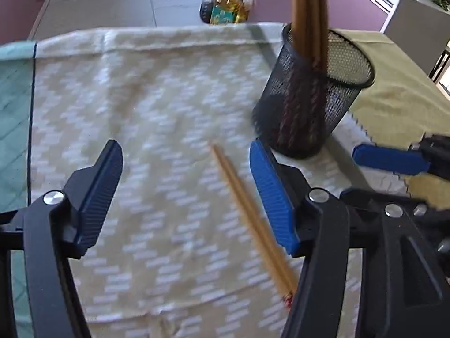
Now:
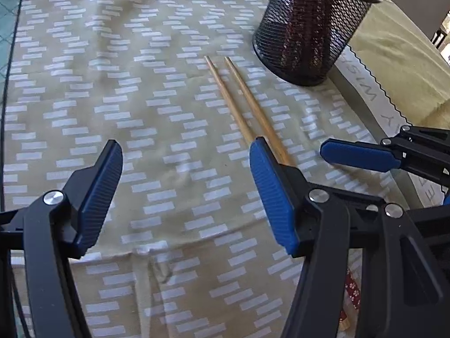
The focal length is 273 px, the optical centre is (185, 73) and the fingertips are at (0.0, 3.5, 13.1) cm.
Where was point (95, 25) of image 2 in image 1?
[106, 110]
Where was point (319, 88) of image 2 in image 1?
[314, 159]
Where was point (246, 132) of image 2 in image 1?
[243, 211]
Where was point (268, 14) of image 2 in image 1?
[269, 87]
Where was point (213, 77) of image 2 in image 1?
[215, 161]
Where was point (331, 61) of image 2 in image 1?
[327, 133]
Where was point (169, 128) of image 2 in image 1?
[176, 211]
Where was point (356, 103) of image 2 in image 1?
[349, 169]
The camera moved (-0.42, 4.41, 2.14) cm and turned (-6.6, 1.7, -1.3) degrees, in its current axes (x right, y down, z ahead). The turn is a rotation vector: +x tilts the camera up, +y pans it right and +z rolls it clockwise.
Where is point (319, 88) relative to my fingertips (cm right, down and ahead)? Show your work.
Same point in image 1: (314, 159)
Lens distortion: too large to triangulate
Depth by eye ≈ 22.0 cm
Right of the camera ≈ 11.8 cm
Down from the camera ≈ 1.3 cm
From the fingertips = (right, down, depth) − fingertips = (11.8, 1.3, 22.0) − (0.0, 3.5, 13.1) = (11.8, -2.2, 8.9) cm
Between the fingers? no
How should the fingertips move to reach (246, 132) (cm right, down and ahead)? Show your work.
Same point in image 1: (243, 211)
Lens distortion: too large to triangulate
Depth by eye ≈ 17.0 cm
Right of the camera ≈ 3.9 cm
Down from the camera ≈ 3.8 cm
From the fingertips = (right, down, depth) − fingertips = (3.9, 3.8, 17.0) − (0.0, 3.5, 13.1) = (3.9, 0.3, 3.9) cm
Between the fingers? no
